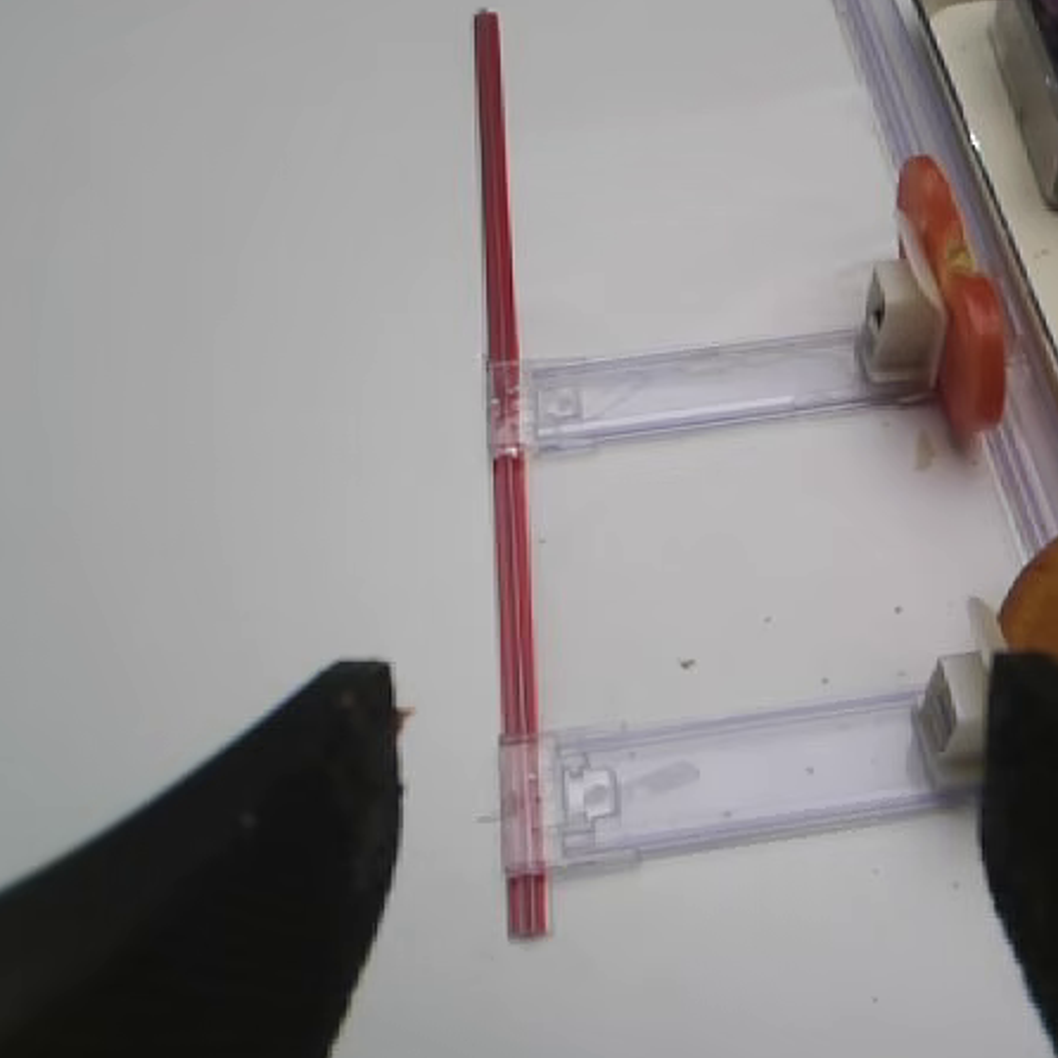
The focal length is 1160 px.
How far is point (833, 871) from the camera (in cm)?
31.6
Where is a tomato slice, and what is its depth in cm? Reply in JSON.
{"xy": [973, 364], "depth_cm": 34.8}
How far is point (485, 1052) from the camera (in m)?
0.296
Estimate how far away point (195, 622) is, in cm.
36.8
